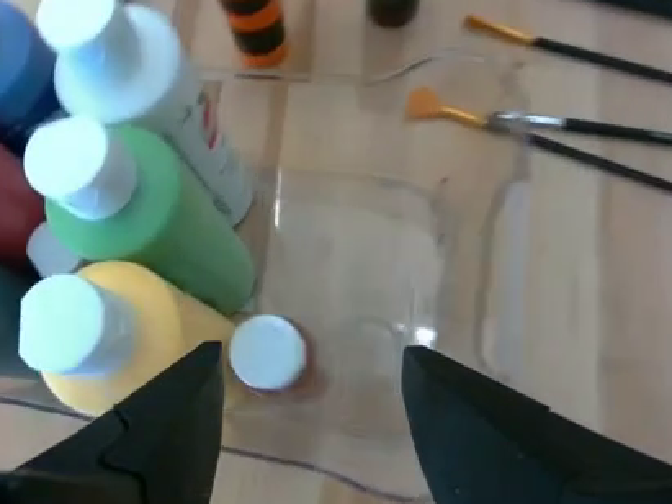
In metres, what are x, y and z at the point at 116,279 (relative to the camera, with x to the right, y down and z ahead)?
(-0.069, 0.008, 0.159)

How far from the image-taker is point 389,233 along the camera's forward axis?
0.309m

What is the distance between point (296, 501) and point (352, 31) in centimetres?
28.3

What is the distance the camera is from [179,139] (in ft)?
0.673

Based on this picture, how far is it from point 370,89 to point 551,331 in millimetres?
174

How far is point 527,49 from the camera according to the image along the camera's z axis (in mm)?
335

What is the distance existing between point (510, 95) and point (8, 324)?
11.50 inches

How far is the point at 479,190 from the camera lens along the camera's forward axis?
313 millimetres

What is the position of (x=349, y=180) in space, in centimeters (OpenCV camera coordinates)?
(0.7, -4.2, 31.9)

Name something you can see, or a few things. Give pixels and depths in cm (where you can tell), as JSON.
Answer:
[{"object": "clear tray", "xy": [458, 285]}, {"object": "small brown bottle", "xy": [265, 354], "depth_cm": 19.1}]

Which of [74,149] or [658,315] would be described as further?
[658,315]

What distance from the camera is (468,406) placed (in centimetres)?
8.0

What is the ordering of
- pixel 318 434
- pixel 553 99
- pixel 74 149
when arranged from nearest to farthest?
1. pixel 74 149
2. pixel 318 434
3. pixel 553 99

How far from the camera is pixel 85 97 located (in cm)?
17.9

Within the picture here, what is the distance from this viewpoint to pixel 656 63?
0.328 metres

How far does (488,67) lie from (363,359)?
0.189 metres

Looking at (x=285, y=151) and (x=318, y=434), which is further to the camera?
(x=285, y=151)

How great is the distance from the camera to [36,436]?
285 millimetres
